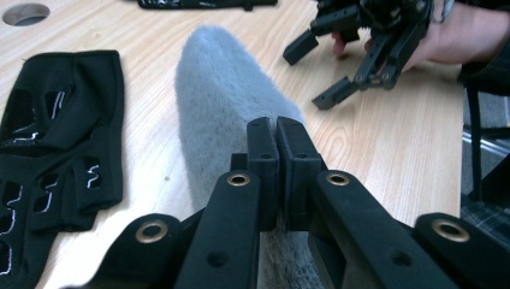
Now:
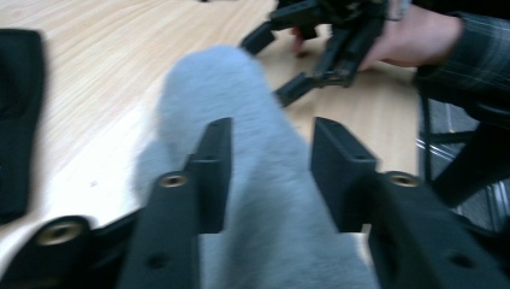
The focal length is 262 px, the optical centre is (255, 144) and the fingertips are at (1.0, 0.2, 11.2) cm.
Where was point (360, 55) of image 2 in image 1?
[402, 60]
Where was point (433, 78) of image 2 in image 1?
[482, 76]
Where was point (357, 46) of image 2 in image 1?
[399, 50]
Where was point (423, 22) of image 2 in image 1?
[470, 21]
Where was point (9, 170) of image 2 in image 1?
[107, 167]
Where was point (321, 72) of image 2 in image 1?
[363, 76]
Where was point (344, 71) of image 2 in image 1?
[386, 75]
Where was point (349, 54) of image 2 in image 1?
[391, 59]
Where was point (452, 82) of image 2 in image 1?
[503, 79]
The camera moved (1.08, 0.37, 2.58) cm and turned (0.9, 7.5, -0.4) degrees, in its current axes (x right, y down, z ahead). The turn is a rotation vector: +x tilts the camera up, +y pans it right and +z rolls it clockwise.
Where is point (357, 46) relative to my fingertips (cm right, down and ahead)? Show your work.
Same point in image 1: (399, 50)
Lens distortion: small
Corrected for the turn = (399, 50) rotated by (-0.9, -7.5, 0.4) degrees = (357, 61)
Parallax in y = 61 - 46 = 15 px
Pixels from centre = 61 - 144 = -83 px
Depth = (focal length · move down - pixels from centre · move ahead) / parallax = (262 · 0.37 - (-83) · 2.58) / 15 = (96.94 - (-214.14)) / 15 = 311.08 / 15 = 20.7 cm
Right of the camera ≈ 8.2 cm
Down from the camera ≈ -7.8 cm
From the fingertips = (right, down, depth) - fingertips = (8.2, -7.8, 20.7) - (1.0, 0.2, 11.2) = (7.2, -8.0, 9.5) cm
Between the fingers? no
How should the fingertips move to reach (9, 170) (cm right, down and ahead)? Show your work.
Same point in image 1: (107, 167)
Lens distortion: small
Corrected for the turn = (107, 167) rotated by (-0.9, -7.5, 0.4) degrees = (57, 172)
Parallax in x = 57 - 9 = 48 px
Pixels from centre = 57 - 255 = -198 px
Depth = (focal length · move right - pixels from centre · move ahead) / parallax = (262 · 1.08 - (-198) · 2.58) / 48 = (282.96 - (-510.84)) / 48 = 793.8 / 48 = 16.5 cm
Right of the camera ≈ -15.7 cm
Down from the camera ≈ 1.6 cm
From the fingertips = (right, down, depth) - fingertips = (-15.7, 1.6, 16.5) - (1.0, 0.2, 11.2) = (-16.7, 1.4, 5.3) cm
Between the fingers? no
